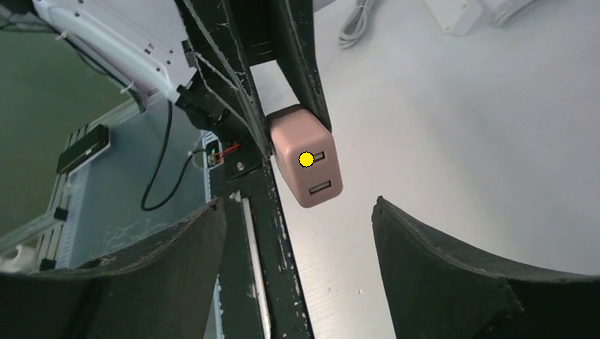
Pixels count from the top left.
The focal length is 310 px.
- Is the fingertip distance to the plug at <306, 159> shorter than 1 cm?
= No.
